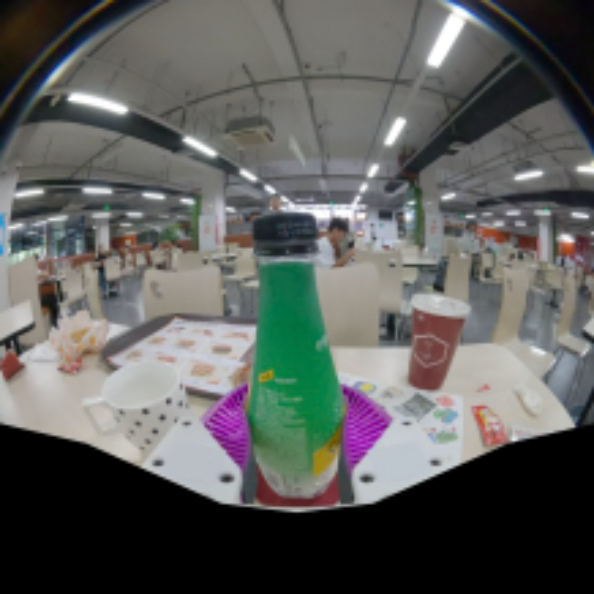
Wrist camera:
**How do the white bowl-like dish at <134, 410> and the green plastic bottle at <295, 361> compare, which is closer to the camera?
A: the white bowl-like dish B: the green plastic bottle**
B: the green plastic bottle

**What is the distance between the camera and the spot at pixel <322, 153>?
A: 5.55 m B: 10.96 m**
A: 5.55 m

**Which is further off, the spot at pixel <391, 175> or the red paper cup at <437, 339>?
A: the red paper cup at <437, 339> B: the spot at pixel <391, 175>**
B: the spot at pixel <391, 175>

**Please tell me the depth of the spot at pixel <391, 358> as seen from the camera.
A: 0.39 m B: 0.78 m**
A: 0.39 m

**Give an estimate of the distance between the red paper cup at <437, 339> and the green plastic bottle at <295, 361>.
A: 0.24 m B: 0.76 m C: 0.43 m**
A: 0.24 m

